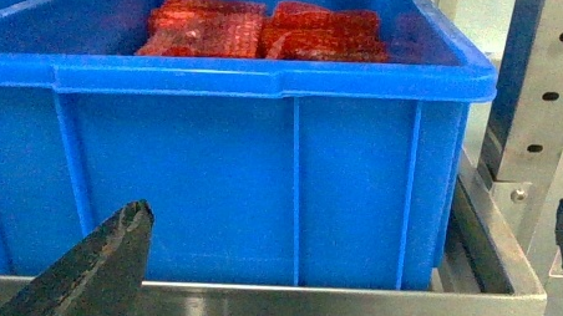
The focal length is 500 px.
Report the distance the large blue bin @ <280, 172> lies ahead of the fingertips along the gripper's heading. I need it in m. 0.159 m.
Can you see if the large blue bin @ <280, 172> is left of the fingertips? Yes
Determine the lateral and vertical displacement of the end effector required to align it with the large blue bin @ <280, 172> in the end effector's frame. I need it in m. Left by 0.025 m; down by 0.109 m.
